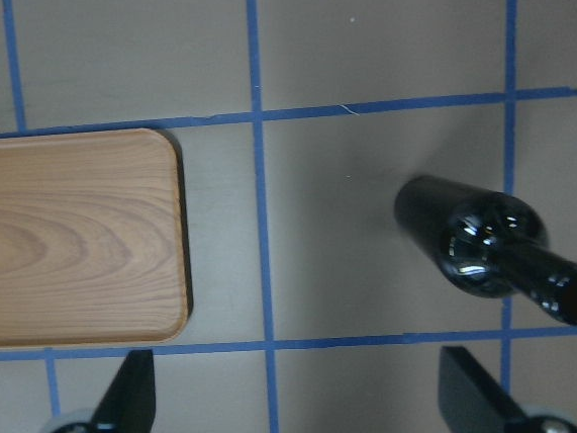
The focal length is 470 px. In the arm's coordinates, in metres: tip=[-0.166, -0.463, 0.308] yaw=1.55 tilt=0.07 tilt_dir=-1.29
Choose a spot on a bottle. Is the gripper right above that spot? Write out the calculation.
Bottle: pixel (484, 238)
Going straight down, the gripper lands at: (291, 208)
Gap right in the image: about 0.123 m
Gap up in the image: about 0.010 m, ignoring height (the point only appears below the landing spot because of the viewpoint)
Image right, in the arm's axes = (cos(yaw), sin(yaw)) = (cos(1.55), sin(1.55)) = (0.021, 1.000)
Image up, in the arm's axes = (-sin(yaw), cos(yaw)) = (-1.000, 0.021)
Move = gap right * image right + gap up * image up = 0.123 * (0.021, 1.000) + 0.010 * (-1.000, 0.021) = (-0.007, 0.123) m
Target = tip + move = (-0.166, -0.463) + (-0.007, 0.123) = (-0.173, -0.340) m
Length of the move = sqrt((-0.007)^2 + 0.123^2) = 0.123 m
Lined up (within 0.02 m)? 0.123 >= 0.02, so no
